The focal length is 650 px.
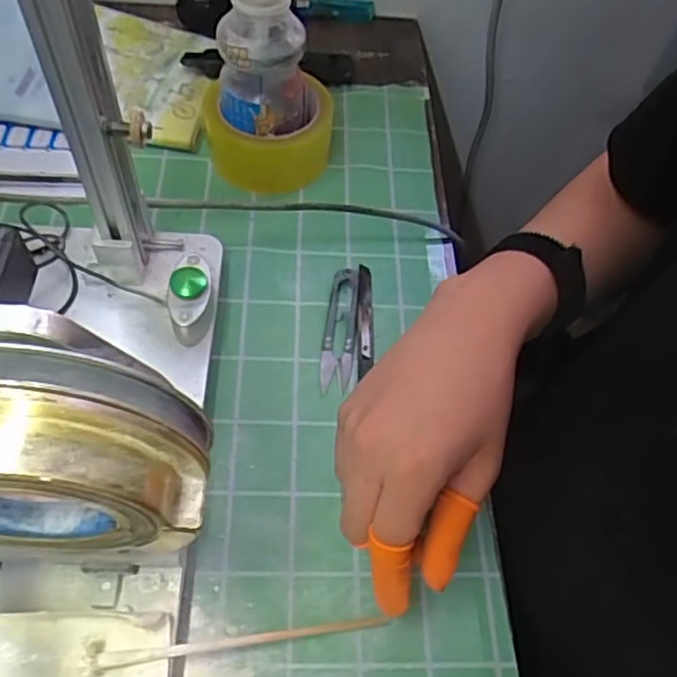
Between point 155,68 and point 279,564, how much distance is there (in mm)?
431

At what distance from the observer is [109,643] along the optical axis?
1.079 feet

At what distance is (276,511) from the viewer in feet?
1.30

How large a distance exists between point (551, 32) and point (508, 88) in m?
0.07

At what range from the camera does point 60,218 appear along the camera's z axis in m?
0.47

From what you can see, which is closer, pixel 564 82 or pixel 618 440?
pixel 618 440

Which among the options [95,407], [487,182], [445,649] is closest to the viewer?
[95,407]

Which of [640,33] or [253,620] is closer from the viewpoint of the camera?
[253,620]

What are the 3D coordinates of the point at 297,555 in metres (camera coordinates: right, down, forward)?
(-0.024, 0.127, 0.383)

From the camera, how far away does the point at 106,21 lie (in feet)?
1.89

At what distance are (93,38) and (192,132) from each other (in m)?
0.22

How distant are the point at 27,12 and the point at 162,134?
238 millimetres

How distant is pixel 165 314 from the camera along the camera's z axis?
0.44m

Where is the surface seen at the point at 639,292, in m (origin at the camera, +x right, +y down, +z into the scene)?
(0.174, -0.027, 0.378)

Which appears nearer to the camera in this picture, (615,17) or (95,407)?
(95,407)

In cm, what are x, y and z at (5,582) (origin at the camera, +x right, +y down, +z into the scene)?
(-17.5, 12.9, 34.3)

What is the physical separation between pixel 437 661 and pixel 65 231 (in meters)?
0.37

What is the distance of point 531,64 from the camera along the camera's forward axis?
69.7 cm

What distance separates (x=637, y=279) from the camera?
37.7 cm

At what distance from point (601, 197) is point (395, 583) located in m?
0.26

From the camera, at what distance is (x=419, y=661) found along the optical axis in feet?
1.18

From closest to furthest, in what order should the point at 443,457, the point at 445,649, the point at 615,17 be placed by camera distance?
the point at 443,457, the point at 445,649, the point at 615,17

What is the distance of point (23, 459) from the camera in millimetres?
206
